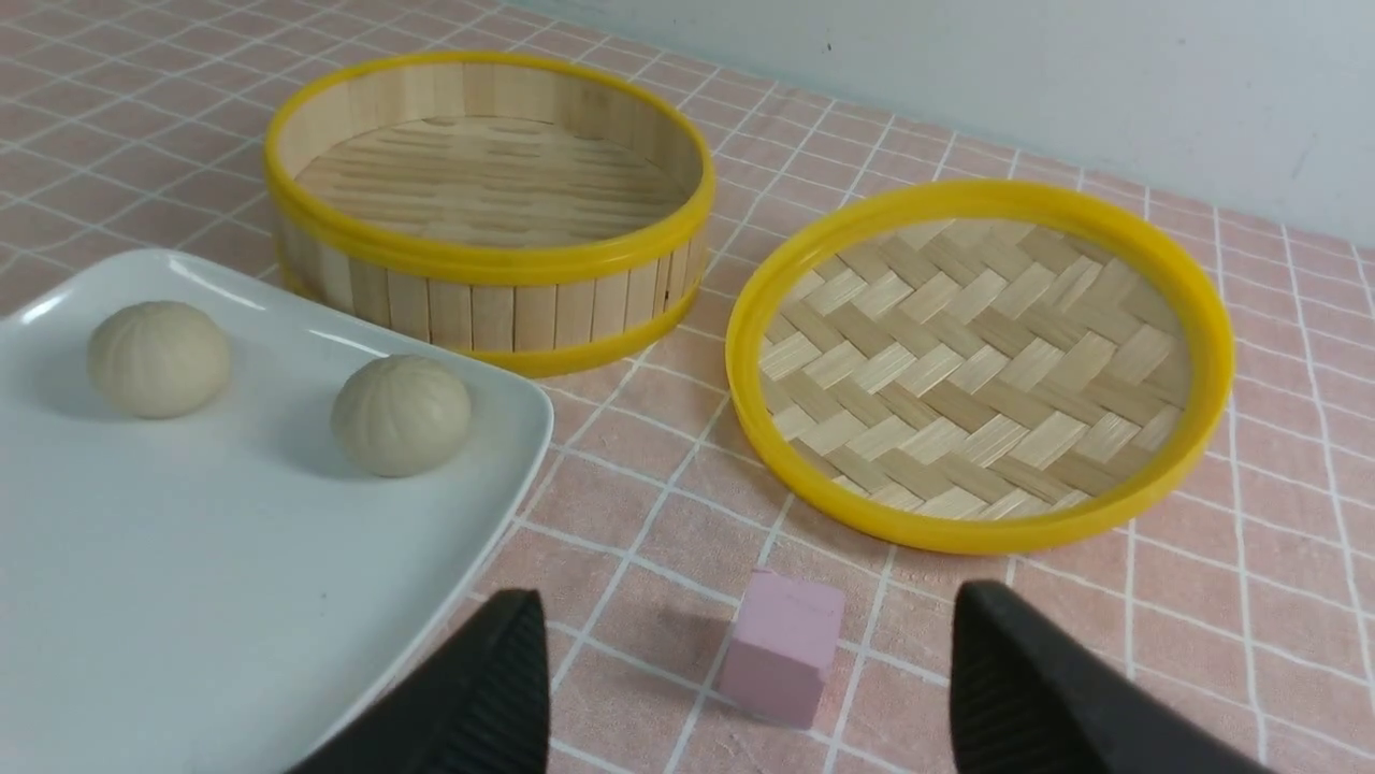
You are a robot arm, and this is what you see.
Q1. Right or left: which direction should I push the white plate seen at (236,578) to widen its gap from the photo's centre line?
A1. left

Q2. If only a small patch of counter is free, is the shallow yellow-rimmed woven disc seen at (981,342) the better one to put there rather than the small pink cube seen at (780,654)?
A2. no

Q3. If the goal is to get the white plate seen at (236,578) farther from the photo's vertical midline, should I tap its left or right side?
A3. right

